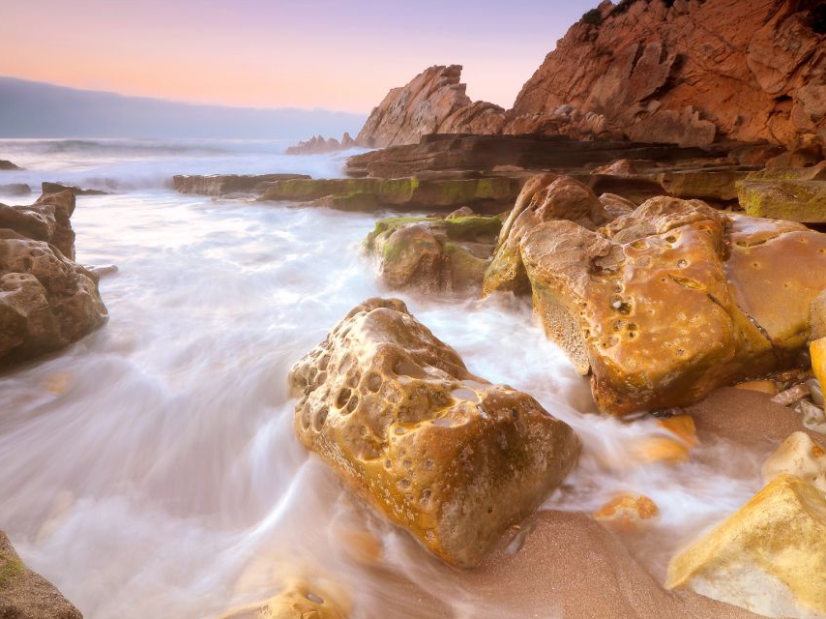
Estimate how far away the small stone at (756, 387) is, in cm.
301.4
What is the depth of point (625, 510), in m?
2.363
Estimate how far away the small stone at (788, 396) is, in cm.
287.3
